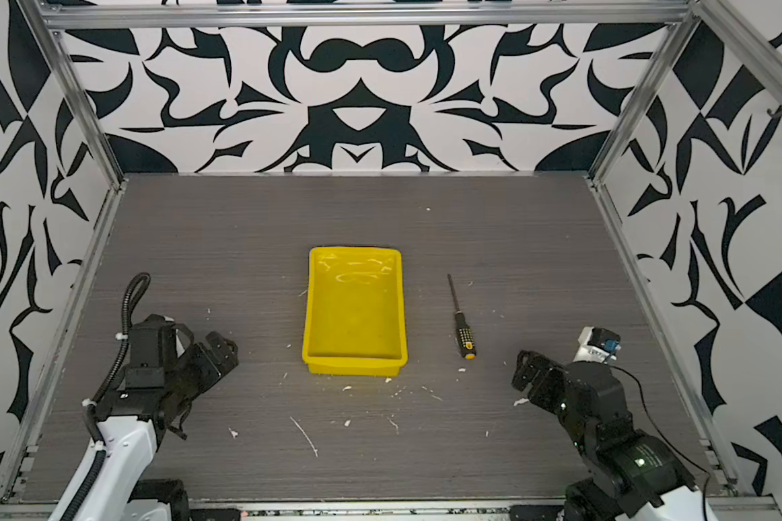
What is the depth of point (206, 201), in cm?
126.5
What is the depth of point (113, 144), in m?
1.215
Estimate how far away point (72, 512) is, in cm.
46.0
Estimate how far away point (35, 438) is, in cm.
86.6
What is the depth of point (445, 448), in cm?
83.7
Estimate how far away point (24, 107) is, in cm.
93.6
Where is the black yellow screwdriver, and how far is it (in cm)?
(466, 339), 93.4 cm
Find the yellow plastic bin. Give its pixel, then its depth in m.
(354, 293), 1.021 m
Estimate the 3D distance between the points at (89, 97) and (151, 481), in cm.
81.1
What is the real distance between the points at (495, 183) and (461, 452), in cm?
67.1
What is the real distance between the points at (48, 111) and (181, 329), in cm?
63.5
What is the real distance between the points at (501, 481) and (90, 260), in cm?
93.9
